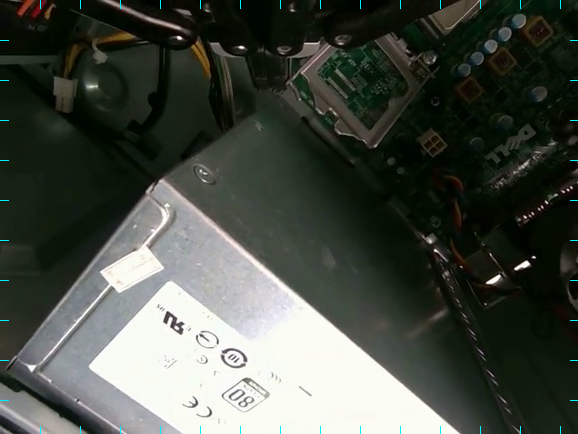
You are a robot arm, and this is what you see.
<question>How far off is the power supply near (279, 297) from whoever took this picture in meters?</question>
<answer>0.080</answer>
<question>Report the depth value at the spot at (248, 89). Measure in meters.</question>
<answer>0.208</answer>
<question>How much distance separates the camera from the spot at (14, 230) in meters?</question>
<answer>0.144</answer>
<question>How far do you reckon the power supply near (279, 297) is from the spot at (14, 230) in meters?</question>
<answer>0.128</answer>
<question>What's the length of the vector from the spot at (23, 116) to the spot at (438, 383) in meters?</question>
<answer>0.227</answer>
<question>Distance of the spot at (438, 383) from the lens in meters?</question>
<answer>0.101</answer>
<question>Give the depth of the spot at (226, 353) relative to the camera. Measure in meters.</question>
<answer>0.088</answer>
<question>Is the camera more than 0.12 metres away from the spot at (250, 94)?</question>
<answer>Yes</answer>
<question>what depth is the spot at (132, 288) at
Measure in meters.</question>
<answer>0.084</answer>
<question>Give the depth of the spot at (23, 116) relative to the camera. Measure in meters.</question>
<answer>0.188</answer>
